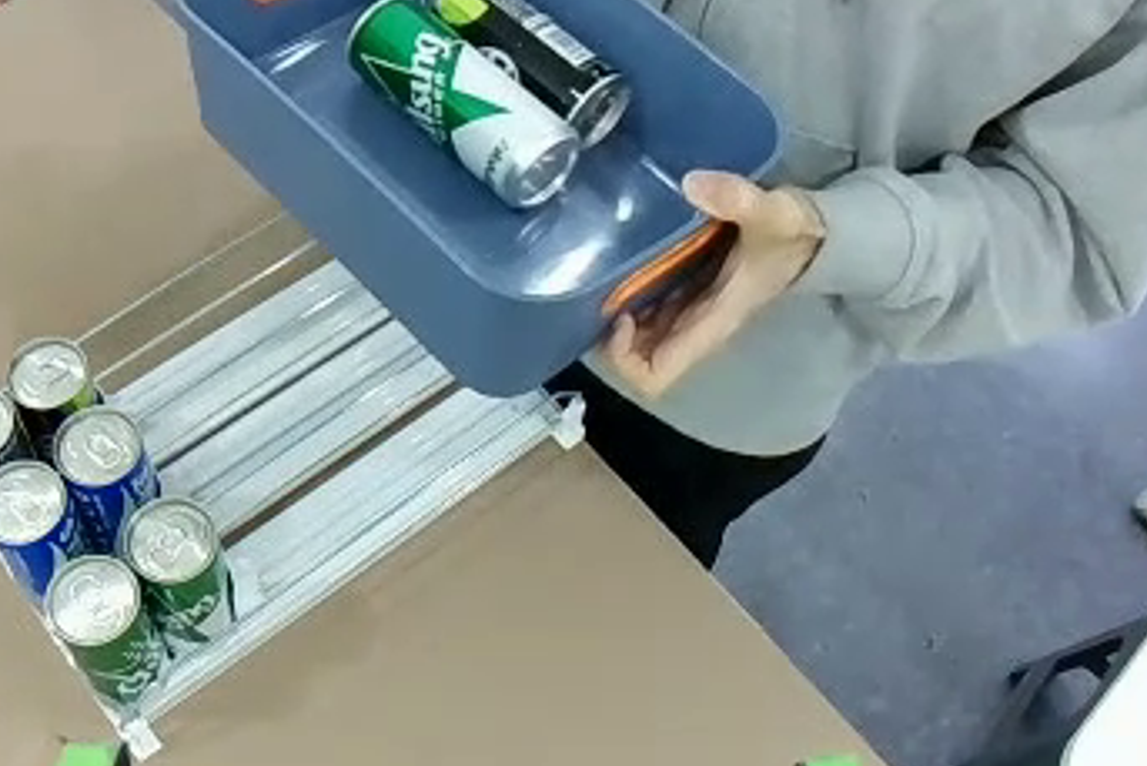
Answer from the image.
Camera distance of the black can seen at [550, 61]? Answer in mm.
602 millimeters.

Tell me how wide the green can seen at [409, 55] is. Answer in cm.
4.8 centimeters.

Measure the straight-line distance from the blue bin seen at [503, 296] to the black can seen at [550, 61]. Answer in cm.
17.0 centimeters.

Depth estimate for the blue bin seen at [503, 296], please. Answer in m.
0.504 meters.

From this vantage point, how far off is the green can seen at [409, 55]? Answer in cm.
60.5 centimeters.

